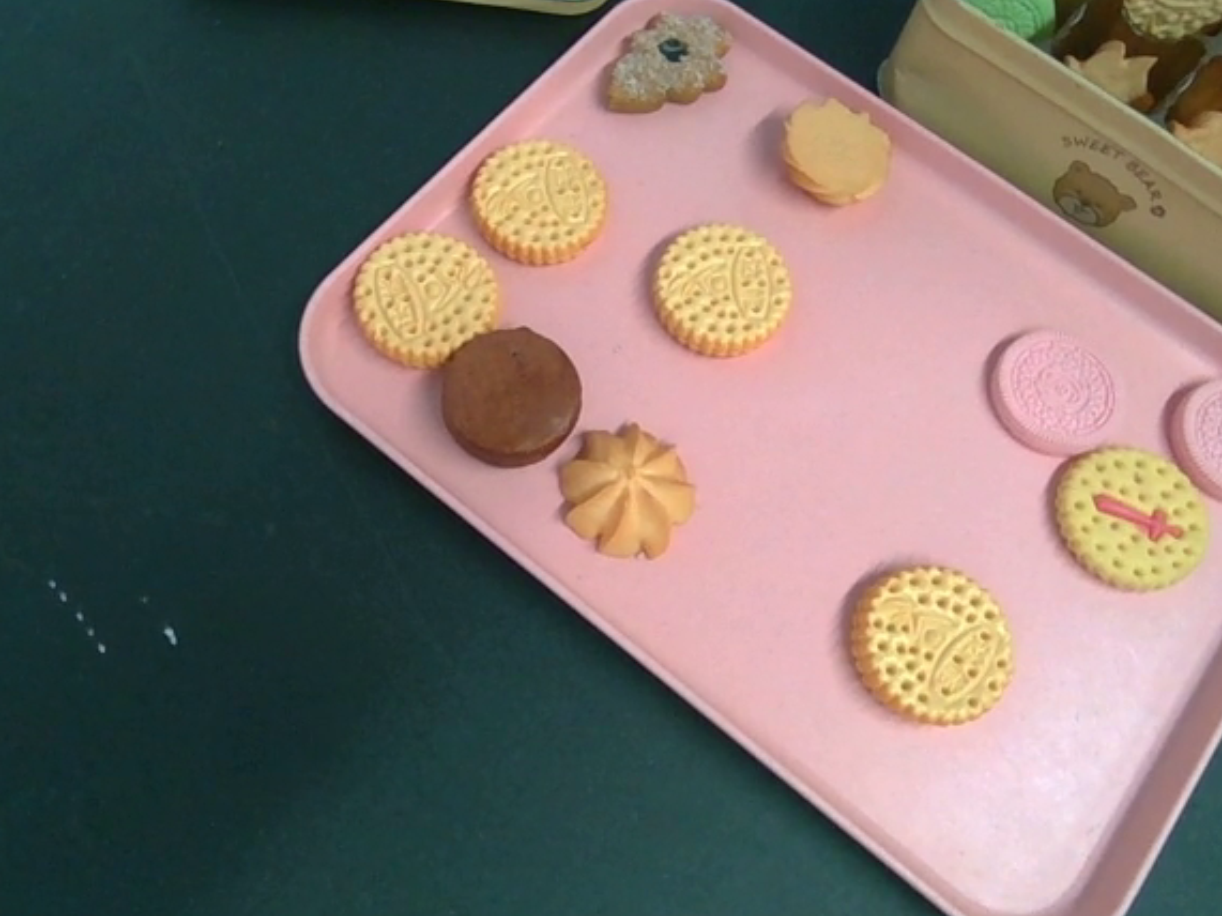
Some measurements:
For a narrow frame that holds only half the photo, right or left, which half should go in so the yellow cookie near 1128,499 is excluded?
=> left
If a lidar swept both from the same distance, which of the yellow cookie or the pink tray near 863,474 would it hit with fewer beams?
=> the yellow cookie
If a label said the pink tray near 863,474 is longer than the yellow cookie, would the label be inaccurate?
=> no
